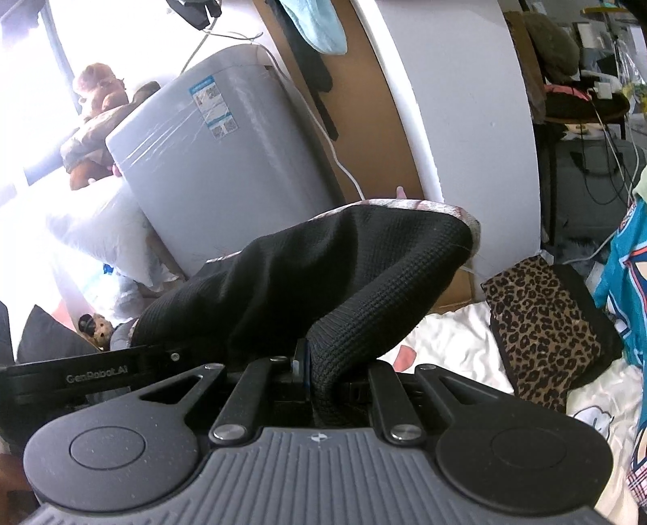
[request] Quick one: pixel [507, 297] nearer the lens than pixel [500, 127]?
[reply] No
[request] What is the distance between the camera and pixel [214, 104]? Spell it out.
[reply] Fifty-eight centimetres
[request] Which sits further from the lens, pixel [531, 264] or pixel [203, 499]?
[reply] Pixel [531, 264]
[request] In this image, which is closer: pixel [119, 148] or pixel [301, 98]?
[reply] Pixel [119, 148]
